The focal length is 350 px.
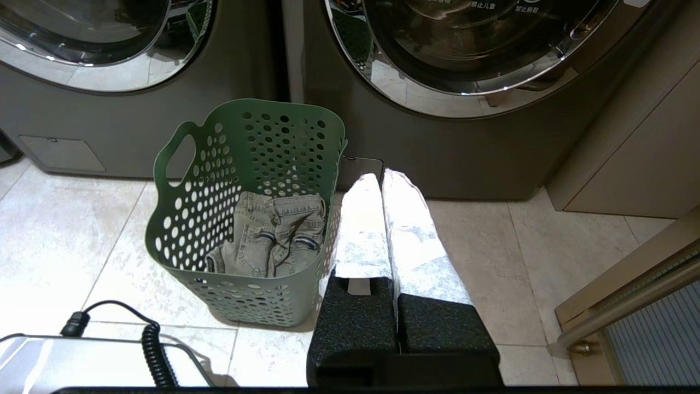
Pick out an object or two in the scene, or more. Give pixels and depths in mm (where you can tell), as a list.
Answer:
- coiled black cable [156, 351]
- jeans [273, 235]: 785 mm
- basket [246, 218]: 806 mm

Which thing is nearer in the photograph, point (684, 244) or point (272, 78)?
point (684, 244)

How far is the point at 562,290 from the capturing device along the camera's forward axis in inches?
32.34

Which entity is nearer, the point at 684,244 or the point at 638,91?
the point at 684,244

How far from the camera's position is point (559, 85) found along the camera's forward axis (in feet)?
2.144

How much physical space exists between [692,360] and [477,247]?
1.443 ft

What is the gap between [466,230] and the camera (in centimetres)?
90.9

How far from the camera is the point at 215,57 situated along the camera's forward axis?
0.677 m

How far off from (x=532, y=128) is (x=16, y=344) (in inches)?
37.11

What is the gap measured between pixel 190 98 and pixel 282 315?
48.6cm

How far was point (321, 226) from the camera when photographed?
81.9 centimetres

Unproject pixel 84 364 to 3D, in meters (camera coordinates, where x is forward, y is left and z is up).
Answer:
(0.443, 0.338, -0.216)

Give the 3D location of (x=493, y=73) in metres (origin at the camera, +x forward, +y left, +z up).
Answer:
(0.661, -0.269, 0.231)

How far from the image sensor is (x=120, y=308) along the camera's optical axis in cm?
73.4

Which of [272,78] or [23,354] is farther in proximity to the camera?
[272,78]

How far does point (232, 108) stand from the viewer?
0.705 m

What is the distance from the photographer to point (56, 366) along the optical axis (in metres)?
0.441

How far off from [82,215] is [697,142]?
4.641ft
